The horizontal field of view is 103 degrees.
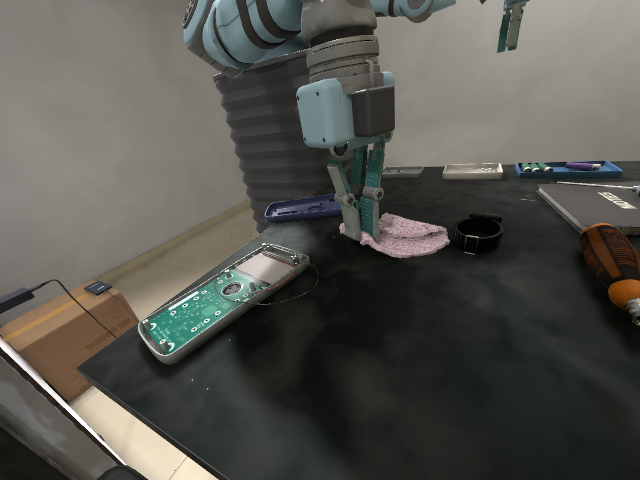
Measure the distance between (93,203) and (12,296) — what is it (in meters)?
1.66

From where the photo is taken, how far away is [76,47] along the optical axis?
5.388 feet

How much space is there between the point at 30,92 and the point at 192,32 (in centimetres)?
202.0

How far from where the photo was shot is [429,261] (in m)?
0.28

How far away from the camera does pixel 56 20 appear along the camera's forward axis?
61.11 inches

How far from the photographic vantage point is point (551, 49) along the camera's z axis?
164.3cm

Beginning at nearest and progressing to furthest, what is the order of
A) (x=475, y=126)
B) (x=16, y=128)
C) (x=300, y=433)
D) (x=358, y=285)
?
(x=300, y=433), (x=358, y=285), (x=16, y=128), (x=475, y=126)

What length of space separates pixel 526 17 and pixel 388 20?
2.956ft

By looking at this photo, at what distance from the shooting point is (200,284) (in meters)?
0.30

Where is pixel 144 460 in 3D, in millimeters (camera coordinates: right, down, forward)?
(-591, 743, 856)

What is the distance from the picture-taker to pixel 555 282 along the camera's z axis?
0.22 meters

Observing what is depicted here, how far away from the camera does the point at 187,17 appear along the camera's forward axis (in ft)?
1.08

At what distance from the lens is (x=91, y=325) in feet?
3.66

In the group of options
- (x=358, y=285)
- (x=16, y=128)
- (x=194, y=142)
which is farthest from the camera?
(x=194, y=142)

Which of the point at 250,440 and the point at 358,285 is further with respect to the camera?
the point at 358,285

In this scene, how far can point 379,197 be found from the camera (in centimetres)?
27.6

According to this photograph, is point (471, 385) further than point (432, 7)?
No

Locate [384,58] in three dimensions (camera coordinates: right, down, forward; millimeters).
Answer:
(529, -1488, 2082)

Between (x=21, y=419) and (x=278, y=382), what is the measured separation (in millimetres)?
642

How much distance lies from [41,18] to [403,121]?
2.50m

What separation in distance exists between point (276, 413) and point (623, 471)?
171mm

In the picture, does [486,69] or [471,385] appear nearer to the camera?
[471,385]

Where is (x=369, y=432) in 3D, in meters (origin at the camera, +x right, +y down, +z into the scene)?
(0.028, 0.108, 0.143)
